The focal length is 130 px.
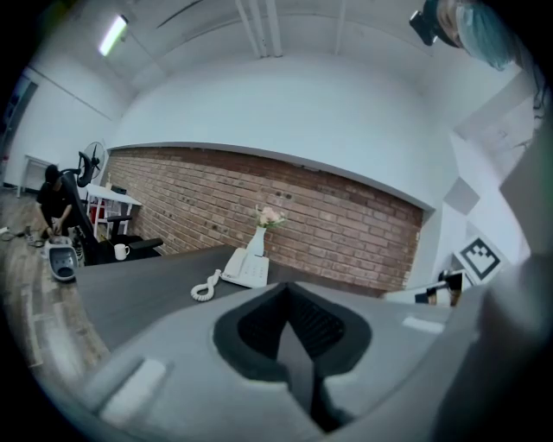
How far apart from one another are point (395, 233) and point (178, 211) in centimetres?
184.2

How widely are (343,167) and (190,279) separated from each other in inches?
37.51

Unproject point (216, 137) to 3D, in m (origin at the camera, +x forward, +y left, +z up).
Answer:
(0.877, 0.511, 0.658)

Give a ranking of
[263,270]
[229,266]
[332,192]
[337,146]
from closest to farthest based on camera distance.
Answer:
[229,266] → [263,270] → [337,146] → [332,192]

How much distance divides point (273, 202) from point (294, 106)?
0.770m

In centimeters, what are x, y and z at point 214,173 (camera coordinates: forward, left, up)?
(100.5, 56.0, 40.0)

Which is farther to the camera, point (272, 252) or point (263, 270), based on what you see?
point (272, 252)

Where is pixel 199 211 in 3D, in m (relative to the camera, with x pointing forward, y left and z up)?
(0.997, 0.688, 0.075)

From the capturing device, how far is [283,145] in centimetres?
79.9

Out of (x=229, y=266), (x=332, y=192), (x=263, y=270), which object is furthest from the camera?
(x=332, y=192)

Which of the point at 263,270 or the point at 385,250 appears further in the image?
the point at 385,250

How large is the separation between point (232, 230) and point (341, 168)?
0.877m

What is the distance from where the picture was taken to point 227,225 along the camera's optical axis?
957mm

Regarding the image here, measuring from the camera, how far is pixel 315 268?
0.860 m

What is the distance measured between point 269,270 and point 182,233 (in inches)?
34.58

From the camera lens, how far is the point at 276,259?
35.28 inches

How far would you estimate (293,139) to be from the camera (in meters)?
0.793

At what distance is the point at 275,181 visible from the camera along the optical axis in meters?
0.937

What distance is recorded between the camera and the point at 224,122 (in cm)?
88.2

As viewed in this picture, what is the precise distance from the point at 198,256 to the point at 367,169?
1085 millimetres

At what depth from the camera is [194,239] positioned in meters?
0.984

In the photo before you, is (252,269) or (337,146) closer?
(252,269)

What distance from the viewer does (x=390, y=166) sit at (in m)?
0.685
